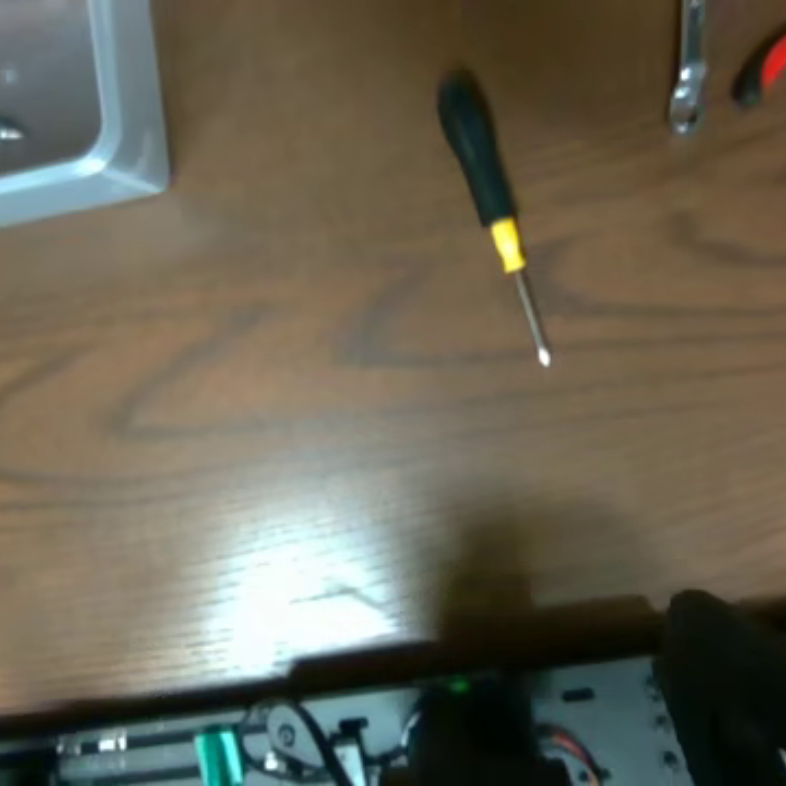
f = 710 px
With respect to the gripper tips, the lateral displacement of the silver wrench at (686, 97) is 177 mm right.
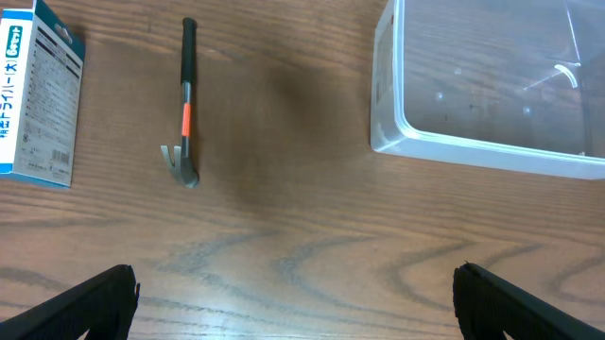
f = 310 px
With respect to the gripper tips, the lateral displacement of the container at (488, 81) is 231 mm right.
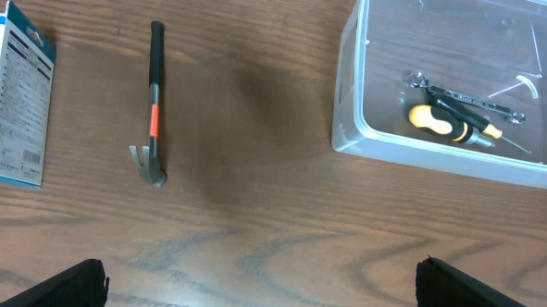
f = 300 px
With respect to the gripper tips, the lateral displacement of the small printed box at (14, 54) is 218 mm left.
